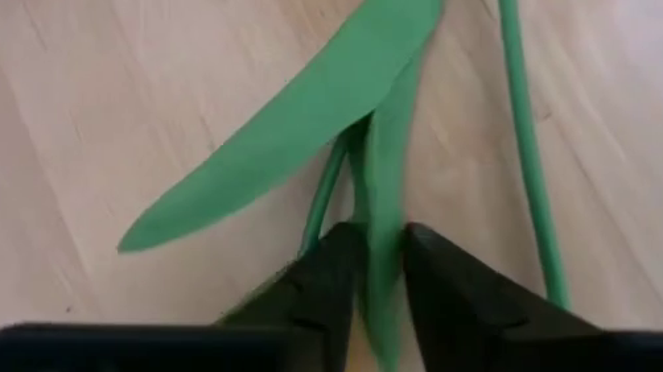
The camera sees point (400, 279) at a depth of 10.1 cm.
Point (102, 218) is at a depth of 12.2 cm.
Point (79, 198) sits 12.4 cm from the camera.
